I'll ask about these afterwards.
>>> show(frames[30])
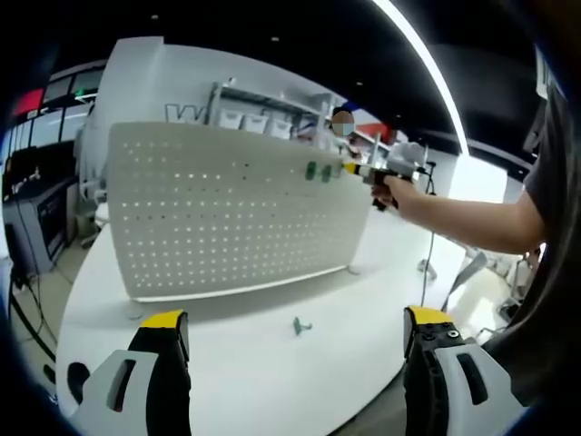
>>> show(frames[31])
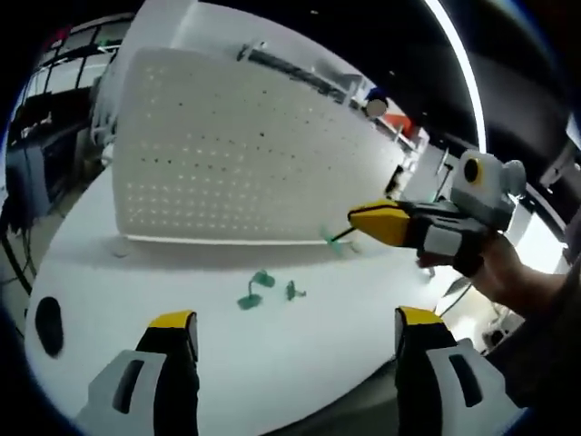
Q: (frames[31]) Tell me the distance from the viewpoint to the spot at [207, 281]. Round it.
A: Roughly 32 centimeters.
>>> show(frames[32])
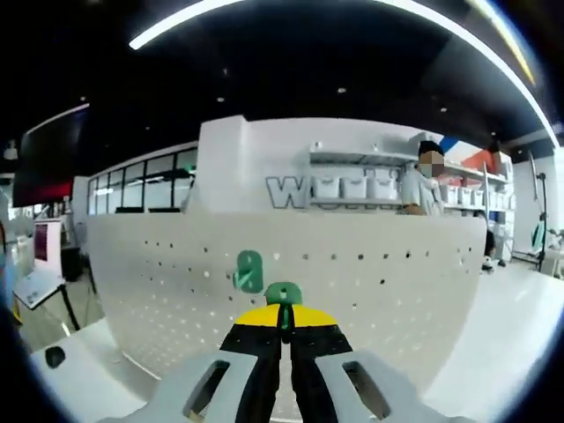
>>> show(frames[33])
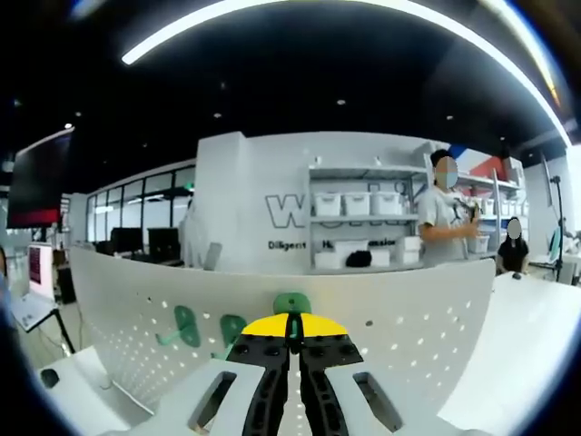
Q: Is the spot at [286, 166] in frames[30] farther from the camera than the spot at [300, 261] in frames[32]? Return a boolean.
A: True
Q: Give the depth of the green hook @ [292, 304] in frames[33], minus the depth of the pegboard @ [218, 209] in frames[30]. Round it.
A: -23 centimeters.
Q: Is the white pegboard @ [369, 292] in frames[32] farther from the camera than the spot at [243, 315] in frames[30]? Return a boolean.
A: False
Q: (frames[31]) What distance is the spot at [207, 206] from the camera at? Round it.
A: Roughly 36 centimeters.
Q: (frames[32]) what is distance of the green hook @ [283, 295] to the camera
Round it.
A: Roughly 12 centimeters.
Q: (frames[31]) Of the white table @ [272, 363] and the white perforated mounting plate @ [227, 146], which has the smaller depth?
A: The white table.
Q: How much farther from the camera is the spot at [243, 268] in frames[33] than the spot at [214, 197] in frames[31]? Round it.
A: 224 centimeters.
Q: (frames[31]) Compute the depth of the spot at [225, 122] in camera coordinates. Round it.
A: Roughly 28 centimeters.
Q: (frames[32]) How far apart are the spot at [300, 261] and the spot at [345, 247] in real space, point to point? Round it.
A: Roughly 4 centimeters.
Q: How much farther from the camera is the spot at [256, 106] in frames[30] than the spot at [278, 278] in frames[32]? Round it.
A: 226 centimeters.
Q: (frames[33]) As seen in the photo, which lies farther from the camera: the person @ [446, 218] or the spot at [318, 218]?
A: The spot at [318, 218].
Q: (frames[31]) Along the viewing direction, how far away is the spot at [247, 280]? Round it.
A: Roughly 36 centimeters.
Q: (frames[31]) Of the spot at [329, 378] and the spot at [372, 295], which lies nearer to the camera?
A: The spot at [329, 378].
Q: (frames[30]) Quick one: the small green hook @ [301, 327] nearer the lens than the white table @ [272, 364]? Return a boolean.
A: False
